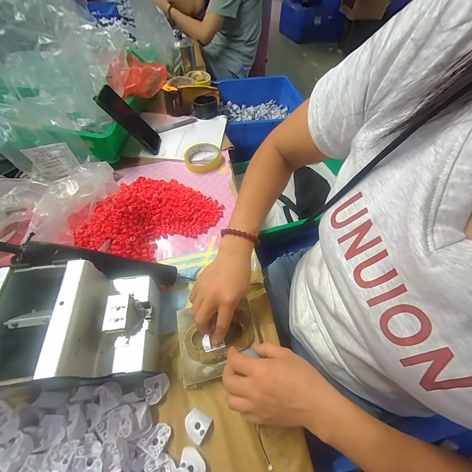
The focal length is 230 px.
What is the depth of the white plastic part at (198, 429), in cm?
29.2
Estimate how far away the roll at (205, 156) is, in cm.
58.1
